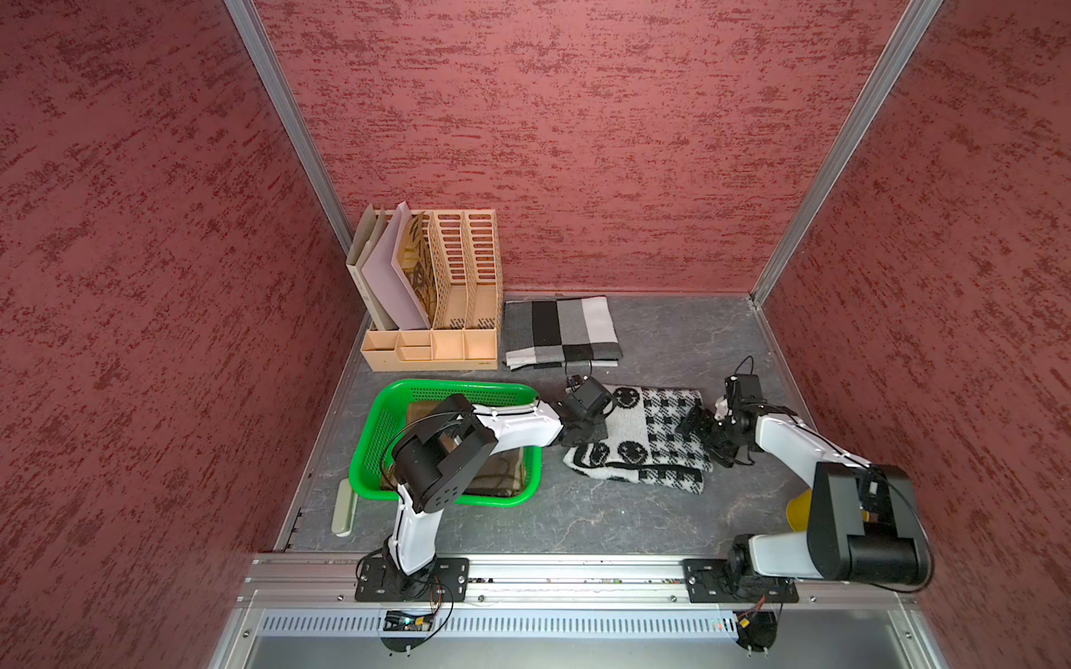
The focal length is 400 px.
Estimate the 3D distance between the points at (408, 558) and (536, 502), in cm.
30.3
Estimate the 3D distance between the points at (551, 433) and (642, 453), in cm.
30.5
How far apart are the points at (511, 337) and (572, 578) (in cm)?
58.6
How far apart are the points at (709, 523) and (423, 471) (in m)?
0.626
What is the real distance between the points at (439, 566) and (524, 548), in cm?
16.4
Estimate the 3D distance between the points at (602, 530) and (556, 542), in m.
0.096
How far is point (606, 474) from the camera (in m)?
0.859
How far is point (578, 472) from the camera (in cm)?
86.8
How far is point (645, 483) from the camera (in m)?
0.857
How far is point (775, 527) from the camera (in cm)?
82.3
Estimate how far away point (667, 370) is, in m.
1.062
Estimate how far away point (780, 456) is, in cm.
60.0
